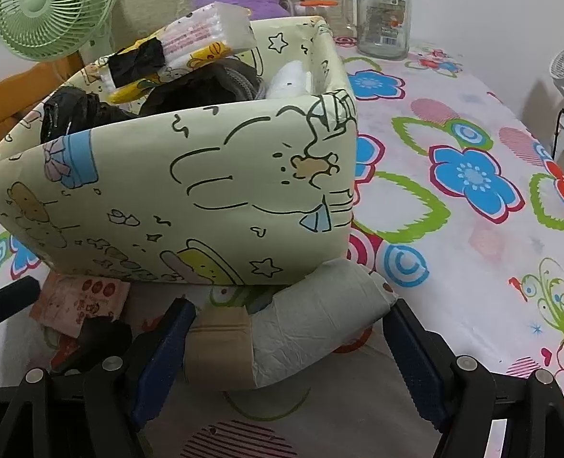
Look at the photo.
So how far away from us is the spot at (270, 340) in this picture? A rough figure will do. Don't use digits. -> Four inches
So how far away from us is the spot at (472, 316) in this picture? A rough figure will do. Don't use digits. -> Five inches
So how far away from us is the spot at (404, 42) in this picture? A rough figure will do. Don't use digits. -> Thirteen inches
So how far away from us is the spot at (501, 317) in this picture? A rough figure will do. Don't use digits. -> Five inches
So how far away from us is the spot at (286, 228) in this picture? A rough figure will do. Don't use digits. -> Four inches
